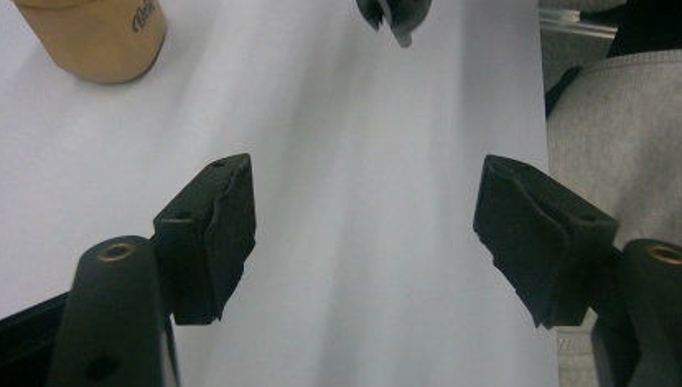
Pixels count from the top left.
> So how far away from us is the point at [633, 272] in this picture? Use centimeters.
Maybe 6.6 centimeters.
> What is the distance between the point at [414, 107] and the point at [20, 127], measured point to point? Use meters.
Estimated: 0.271 meters.
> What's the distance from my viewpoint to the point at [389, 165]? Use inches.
Roughly 9.0 inches from the viewpoint.
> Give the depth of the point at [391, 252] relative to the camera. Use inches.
Depth: 8.1 inches.
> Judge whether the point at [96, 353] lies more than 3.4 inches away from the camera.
No
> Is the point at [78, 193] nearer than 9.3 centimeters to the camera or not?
No
